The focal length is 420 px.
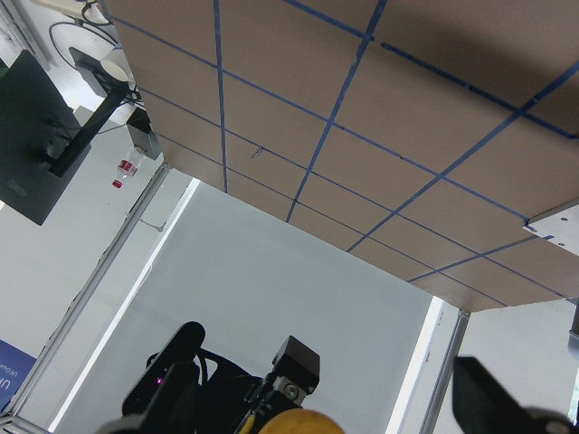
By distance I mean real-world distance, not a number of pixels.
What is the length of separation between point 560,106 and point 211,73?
609 mm

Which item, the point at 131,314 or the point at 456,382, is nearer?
the point at 456,382

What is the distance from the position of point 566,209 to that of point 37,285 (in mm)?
2589

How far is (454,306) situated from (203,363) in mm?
1376

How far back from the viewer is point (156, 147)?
56.15 inches

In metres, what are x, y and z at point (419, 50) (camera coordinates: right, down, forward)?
(0.173, -0.226, 0.569)

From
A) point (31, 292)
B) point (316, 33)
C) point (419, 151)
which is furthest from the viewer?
point (31, 292)

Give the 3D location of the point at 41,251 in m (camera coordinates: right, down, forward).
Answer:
(-1.458, 0.203, 2.447)

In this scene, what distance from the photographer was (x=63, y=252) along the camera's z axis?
8.070 ft

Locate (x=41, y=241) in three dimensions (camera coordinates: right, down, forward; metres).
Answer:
(-1.466, 0.146, 2.460)

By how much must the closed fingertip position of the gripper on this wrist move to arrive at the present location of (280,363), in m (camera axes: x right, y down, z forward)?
(-0.018, 0.035, 0.106)

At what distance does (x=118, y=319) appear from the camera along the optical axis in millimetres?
2415

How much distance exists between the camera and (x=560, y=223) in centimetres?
75.7

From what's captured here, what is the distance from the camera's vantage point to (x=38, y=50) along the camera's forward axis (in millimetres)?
1269

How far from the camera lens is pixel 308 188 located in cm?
114.0

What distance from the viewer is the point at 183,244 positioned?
254.4 cm

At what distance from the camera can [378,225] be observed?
1.161 metres

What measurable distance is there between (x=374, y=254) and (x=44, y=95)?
1.055 meters

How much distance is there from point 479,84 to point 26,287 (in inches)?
102.31

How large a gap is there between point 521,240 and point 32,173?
1.260 m

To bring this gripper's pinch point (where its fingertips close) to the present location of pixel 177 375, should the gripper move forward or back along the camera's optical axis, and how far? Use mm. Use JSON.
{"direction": "back", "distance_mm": 27}

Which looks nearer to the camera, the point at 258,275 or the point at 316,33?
the point at 316,33

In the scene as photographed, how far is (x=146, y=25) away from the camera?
795mm

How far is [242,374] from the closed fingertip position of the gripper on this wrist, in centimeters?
18.1

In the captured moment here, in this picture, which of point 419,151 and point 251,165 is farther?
point 251,165

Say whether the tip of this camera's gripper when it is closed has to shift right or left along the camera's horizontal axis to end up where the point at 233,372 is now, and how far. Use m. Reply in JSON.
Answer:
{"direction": "left", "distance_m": 0.056}

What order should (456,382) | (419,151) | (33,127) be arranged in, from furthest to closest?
(33,127) > (419,151) > (456,382)
